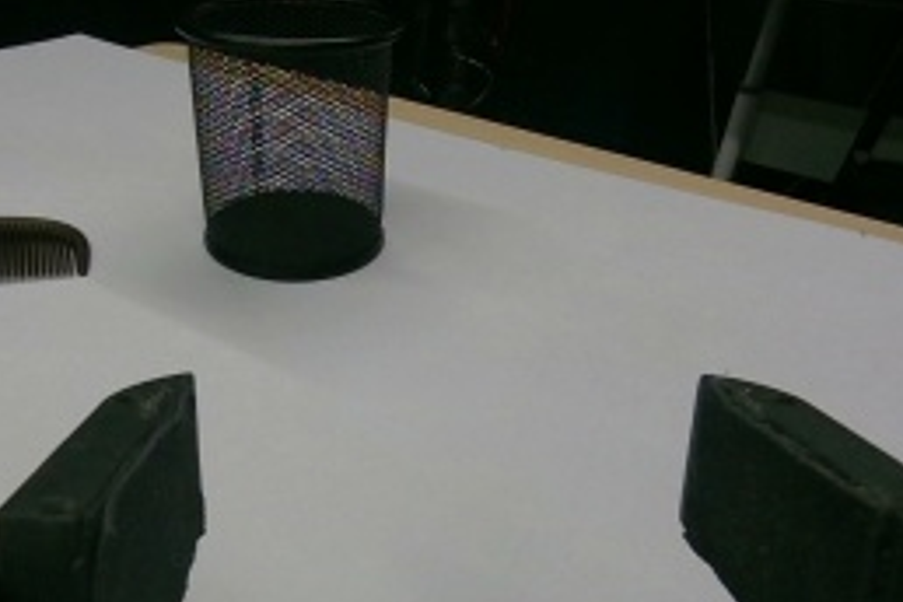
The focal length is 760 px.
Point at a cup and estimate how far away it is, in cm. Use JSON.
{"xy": [288, 47], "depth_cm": 26.7}
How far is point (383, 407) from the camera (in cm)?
26.0
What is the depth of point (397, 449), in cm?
24.3
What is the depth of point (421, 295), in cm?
32.1
